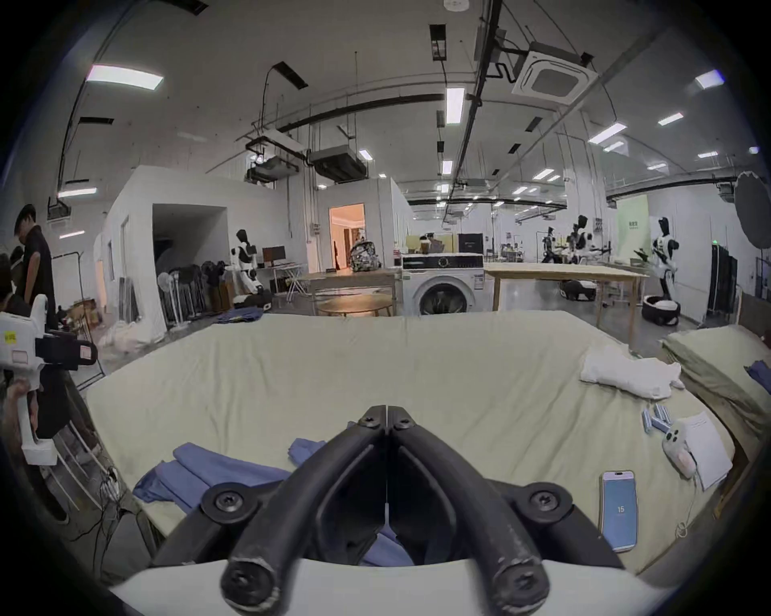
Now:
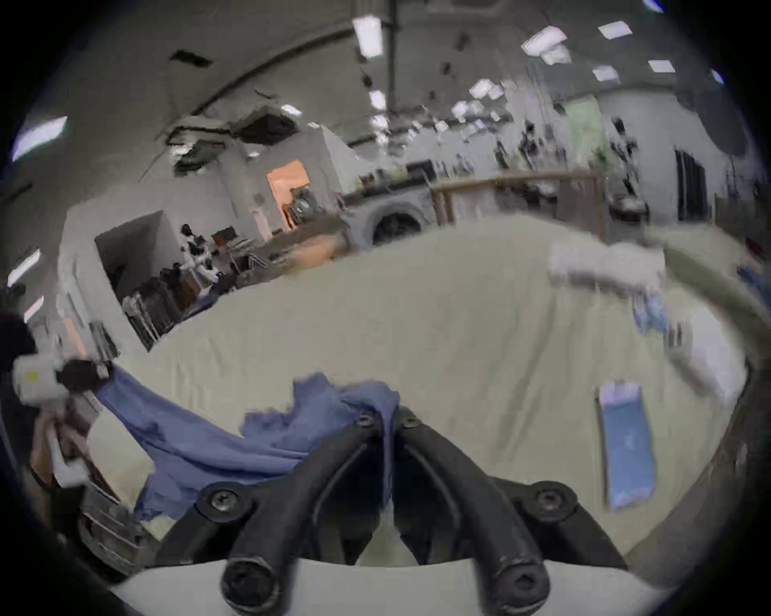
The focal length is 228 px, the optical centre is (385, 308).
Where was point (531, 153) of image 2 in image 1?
[579, 246]
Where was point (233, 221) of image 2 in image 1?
[286, 242]
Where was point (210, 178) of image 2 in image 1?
[276, 194]
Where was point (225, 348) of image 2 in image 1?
[271, 368]
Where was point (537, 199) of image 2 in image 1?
[576, 293]
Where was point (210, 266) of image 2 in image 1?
[253, 277]
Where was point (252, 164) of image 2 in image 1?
[318, 195]
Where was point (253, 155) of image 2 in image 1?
[321, 186]
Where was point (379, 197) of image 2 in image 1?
[435, 268]
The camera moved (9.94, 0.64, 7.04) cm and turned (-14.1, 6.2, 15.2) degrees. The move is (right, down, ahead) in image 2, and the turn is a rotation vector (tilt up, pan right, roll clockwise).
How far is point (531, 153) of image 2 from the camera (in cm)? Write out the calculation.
In image 1: (579, 246)
Lens distortion: too large to triangulate
Depth ~ 292.3 cm
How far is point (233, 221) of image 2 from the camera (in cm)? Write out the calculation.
In image 1: (286, 242)
Lens distortion: too large to triangulate
Depth ~ 526.3 cm
